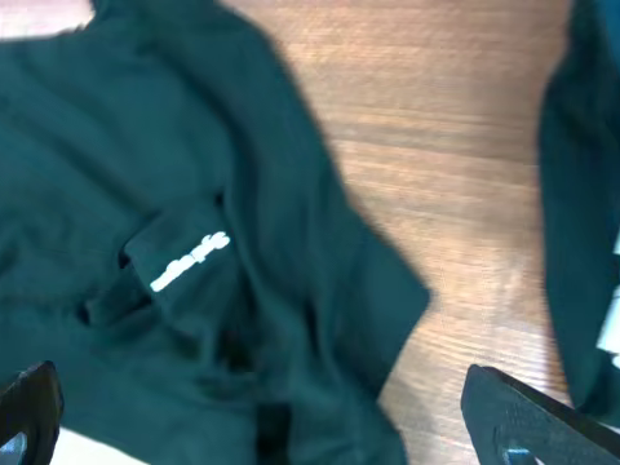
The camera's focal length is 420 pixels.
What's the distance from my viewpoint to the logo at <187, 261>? about 10.9 inches
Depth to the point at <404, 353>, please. about 10.5 inches
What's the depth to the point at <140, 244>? about 11.2 inches
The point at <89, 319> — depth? about 11.8 inches
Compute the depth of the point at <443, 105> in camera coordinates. about 11.0 inches
